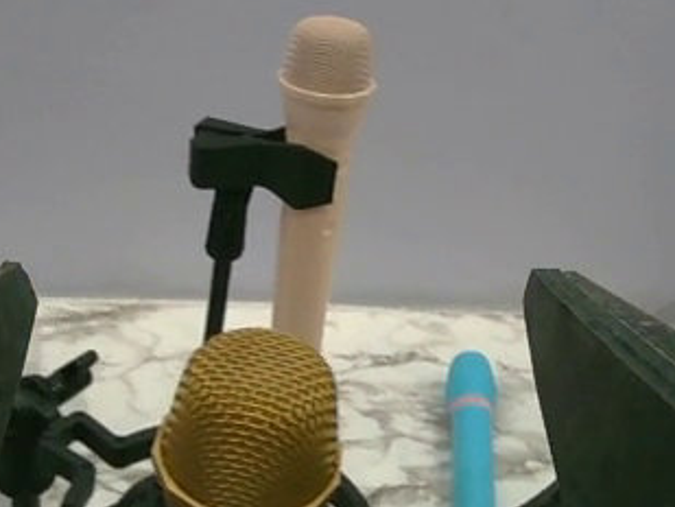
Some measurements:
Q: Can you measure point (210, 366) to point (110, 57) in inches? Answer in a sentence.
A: The Euclidean distance from point (210, 366) to point (110, 57) measures 21.6 inches.
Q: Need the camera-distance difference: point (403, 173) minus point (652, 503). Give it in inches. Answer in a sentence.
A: Depth-wise, point (403, 173) exceeds point (652, 503) by 28.6 inches.
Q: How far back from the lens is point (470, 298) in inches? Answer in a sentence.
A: The estimated depth of point (470, 298) from the camera is 36.5 inches.
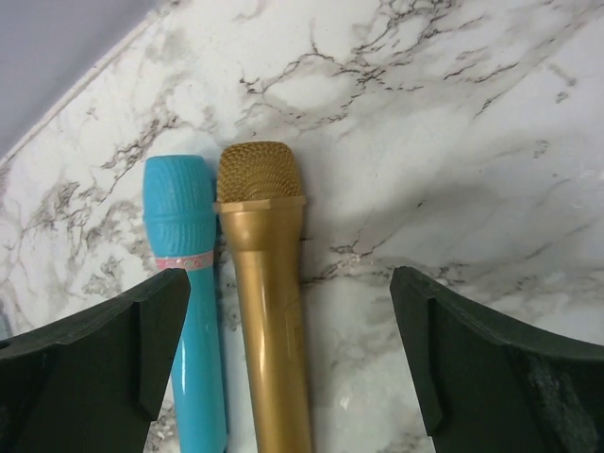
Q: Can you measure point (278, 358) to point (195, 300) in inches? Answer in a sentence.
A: The Euclidean distance from point (278, 358) to point (195, 300) measures 2.7 inches.
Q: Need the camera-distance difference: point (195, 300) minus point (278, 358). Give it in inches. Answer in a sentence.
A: Depth-wise, point (195, 300) exceeds point (278, 358) by 1.3 inches.
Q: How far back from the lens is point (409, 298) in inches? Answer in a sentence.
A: The estimated depth of point (409, 298) from the camera is 5.0 inches.
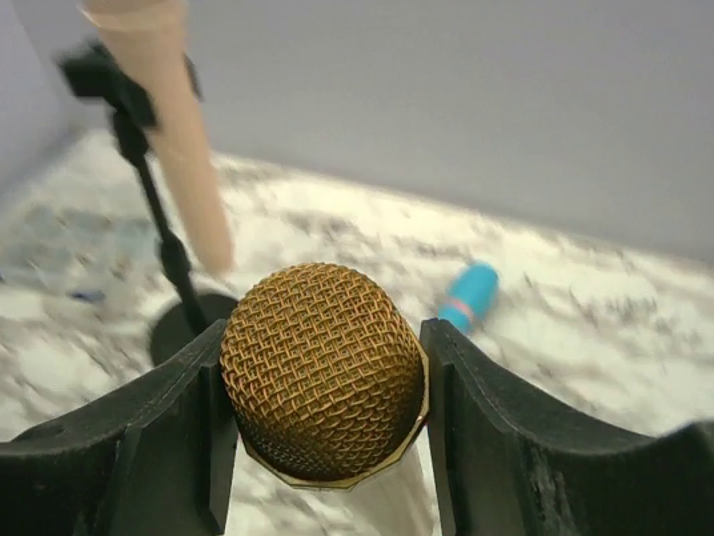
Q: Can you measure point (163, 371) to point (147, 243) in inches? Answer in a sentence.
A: The Euclidean distance from point (163, 371) to point (147, 243) measures 22.0 inches.
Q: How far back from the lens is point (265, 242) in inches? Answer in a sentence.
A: The estimated depth of point (265, 242) from the camera is 25.2 inches.
